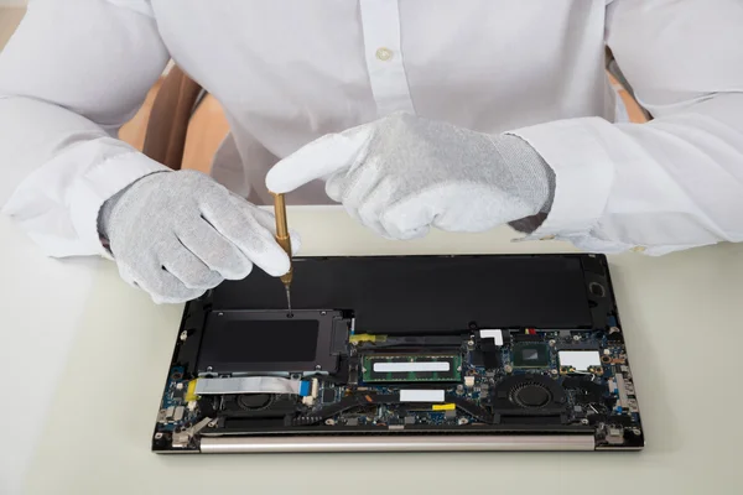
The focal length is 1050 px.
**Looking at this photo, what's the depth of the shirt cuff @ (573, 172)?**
75.7 centimeters.

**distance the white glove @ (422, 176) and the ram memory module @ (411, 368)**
13.8 centimeters.

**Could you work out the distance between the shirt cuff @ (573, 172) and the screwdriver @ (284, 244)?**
21.6 centimeters.

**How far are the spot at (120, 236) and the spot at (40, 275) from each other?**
11.5 centimeters.

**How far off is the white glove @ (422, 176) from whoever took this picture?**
72.7 centimeters.

